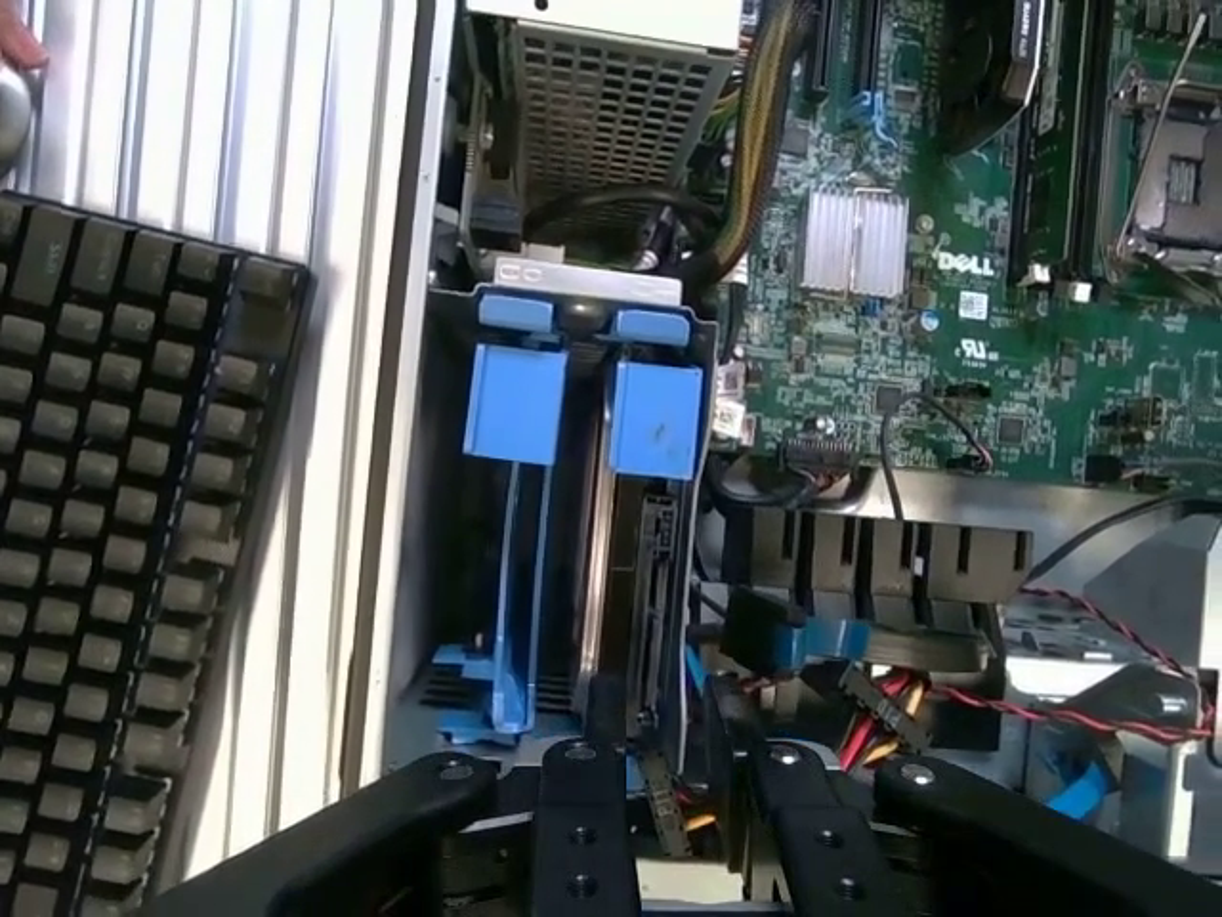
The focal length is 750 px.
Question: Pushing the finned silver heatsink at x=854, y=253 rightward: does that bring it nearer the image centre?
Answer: No

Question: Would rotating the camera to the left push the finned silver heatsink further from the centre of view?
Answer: Yes

